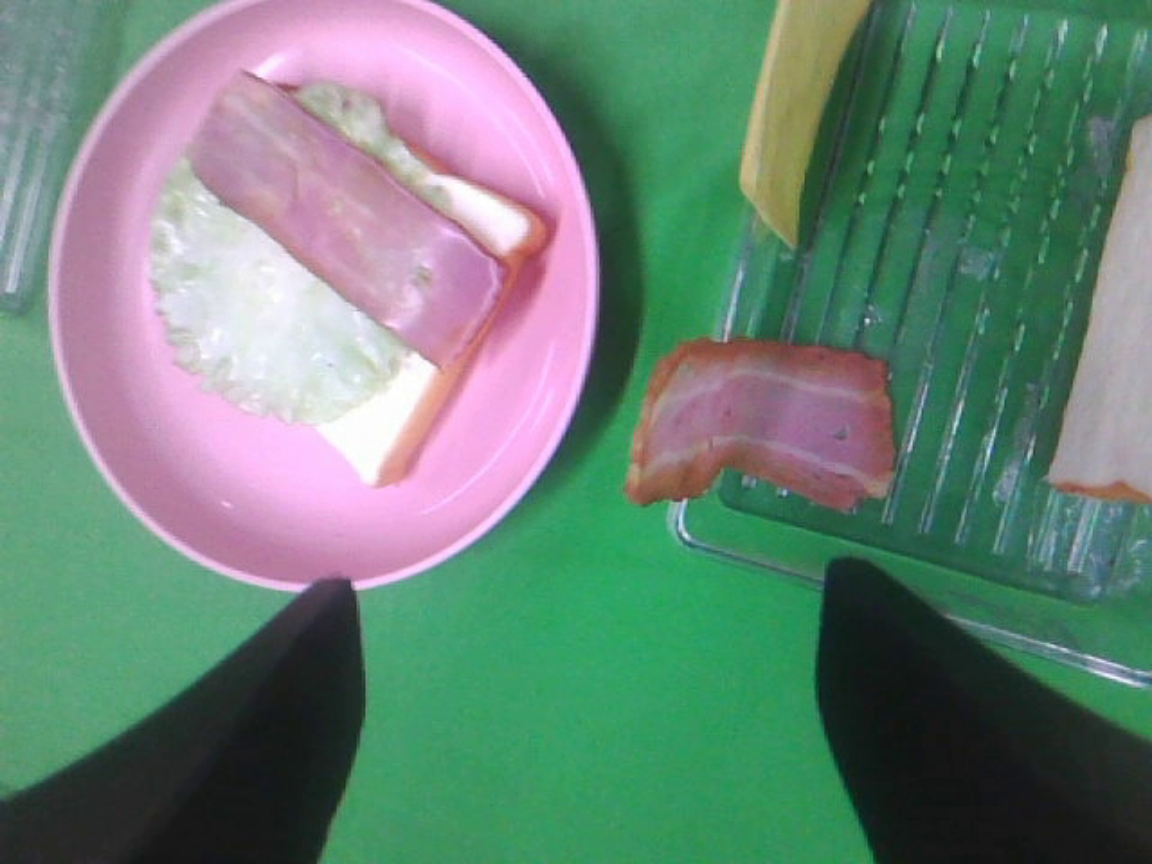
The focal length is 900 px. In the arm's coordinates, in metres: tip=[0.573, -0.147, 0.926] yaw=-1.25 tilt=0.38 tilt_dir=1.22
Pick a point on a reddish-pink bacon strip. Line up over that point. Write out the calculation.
Reddish-pink bacon strip: at (789, 414)
Spot straight below the gripper: (713, 451)
Gap right in the picture ≈ 0.019 m
Gap up in the picture ≈ 0.005 m
Picture right, in the arm's axes = (cos(yaw), sin(yaw)) = (cos(-1.25), sin(-1.25)) = (0.315, -0.949)
Picture up, in the arm's axes = (-sin(yaw), cos(yaw)) = (0.949, 0.315)
Move = gap right × picture right + gap up × picture up = 0.019 × (0.315, -0.949) + 0.005 × (0.949, 0.315) = (0.011, -0.016) m
Goal = tip + move = (0.573, -0.147) + (0.011, -0.016) = (0.584, -0.163) m
Distance to move = √(0.011² + (-0.016)²) = 0.019 m
Lined up before moving (within 0.02 m)? 0.019 < 0.02, so yes
